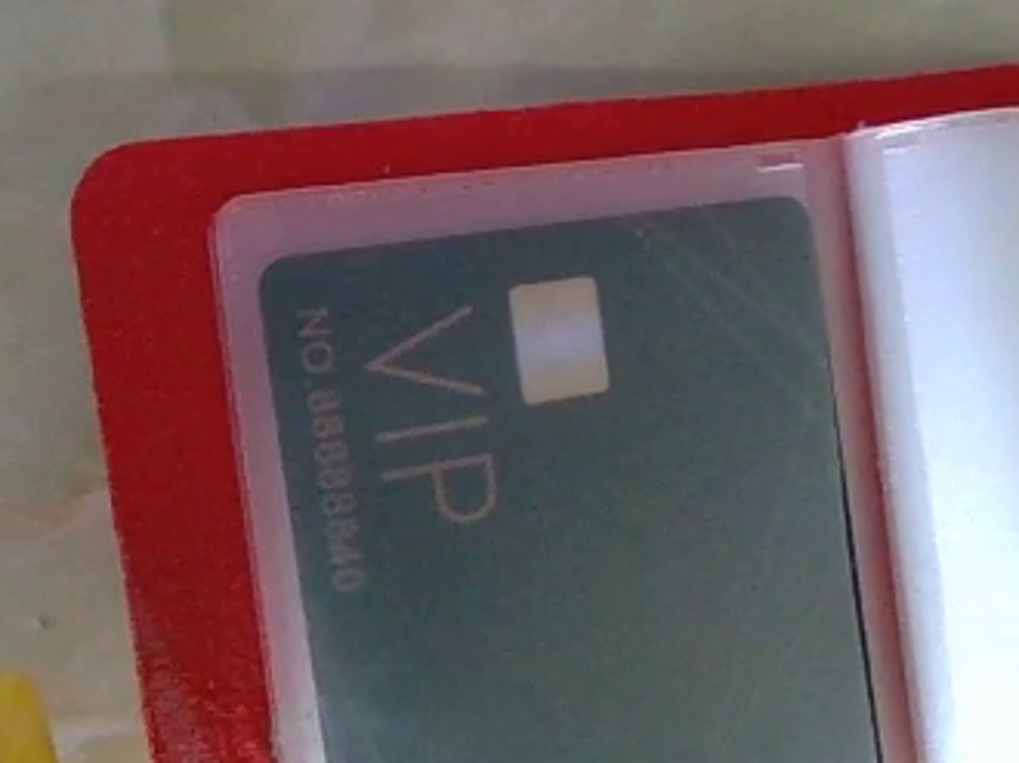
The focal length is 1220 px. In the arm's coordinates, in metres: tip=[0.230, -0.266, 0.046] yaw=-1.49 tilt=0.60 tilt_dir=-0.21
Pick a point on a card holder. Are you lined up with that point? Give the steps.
Card holder: pixel (143, 563)
Where the gripper would land if lowered vertically: (613, 615)
Gap right in the picture: about -0.042 m
Gap up in the picture: about 0.005 m
Picture right, in the arm's axes = (cos(yaw), sin(yaw)) = (cos(-1.49), sin(-1.49)) = (0.081, -0.997)
Picture up, in the arm's axes = (-sin(yaw), cos(yaw)) = (0.997, 0.081)
Move = gap right * picture right + gap up * picture up = -0.042 * (0.081, -0.997) + 0.005 * (0.997, 0.081) = (0.002, 0.042) m
New position = tip + move = (0.230, -0.266) + (0.002, 0.042) = (0.232, -0.224) m
Distance to move = sqrt(0.002^2 + 0.042^2) = 0.042 m
Lined up (within 0.02 m)? 0.042 >= 0.02, so no
